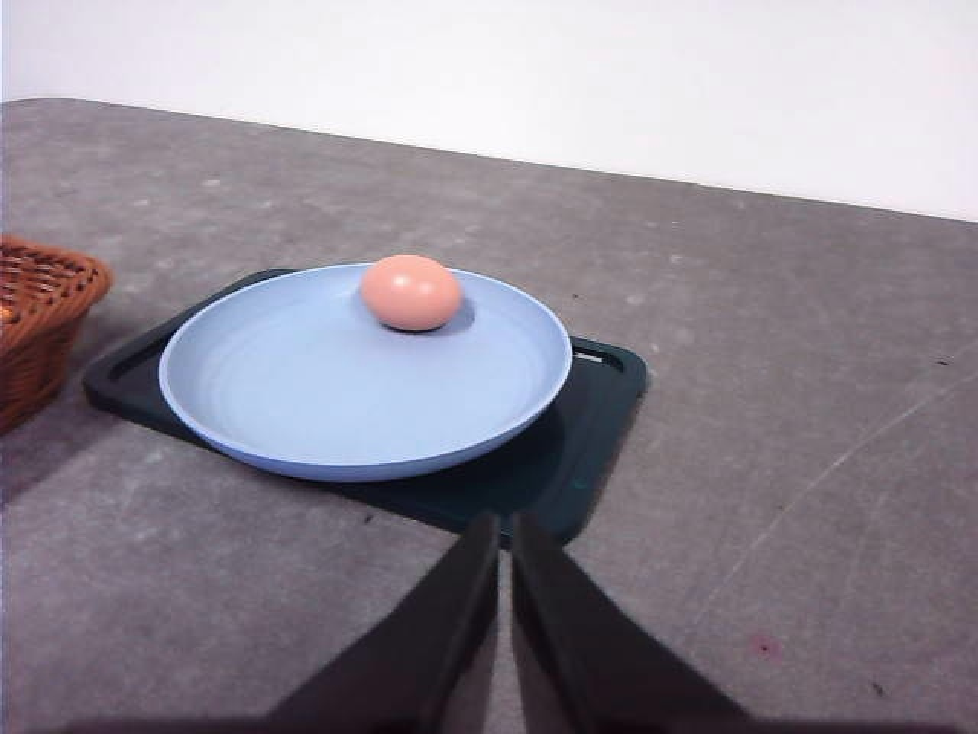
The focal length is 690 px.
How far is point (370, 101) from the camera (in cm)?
76.9
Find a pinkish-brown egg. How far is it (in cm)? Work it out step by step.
Pixel: (413, 294)
Edge pixels: (361, 293), (462, 293)
Span in pixels = 462 - 361 = 101 px
Physical span: about 5.7 cm
Distance from the camera = focal length * physical span / span in pixels = 690 * 5.7 / 101 = 38.9 cm
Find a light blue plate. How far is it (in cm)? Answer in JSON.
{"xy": [283, 373], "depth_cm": 36.4}
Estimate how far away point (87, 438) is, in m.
0.327
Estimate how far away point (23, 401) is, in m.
0.325
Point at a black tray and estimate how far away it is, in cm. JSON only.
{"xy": [547, 473], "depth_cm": 31.1}
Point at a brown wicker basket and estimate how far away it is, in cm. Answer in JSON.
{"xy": [28, 363], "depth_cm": 31.0}
